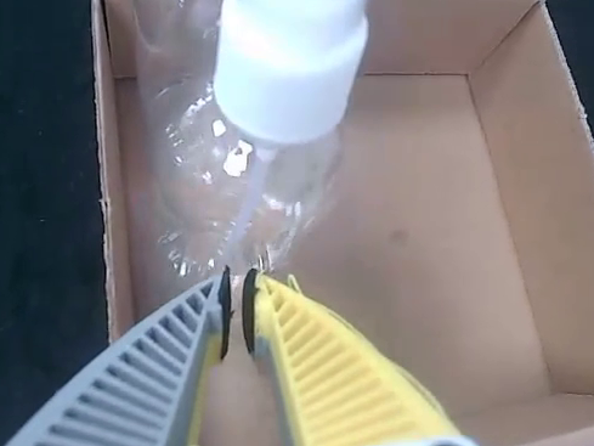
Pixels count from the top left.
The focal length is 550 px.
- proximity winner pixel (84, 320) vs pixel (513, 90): Pixel (84, 320).
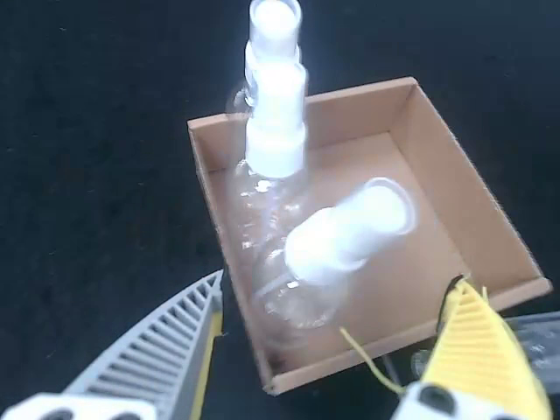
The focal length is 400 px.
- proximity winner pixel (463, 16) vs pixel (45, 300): Pixel (45, 300).
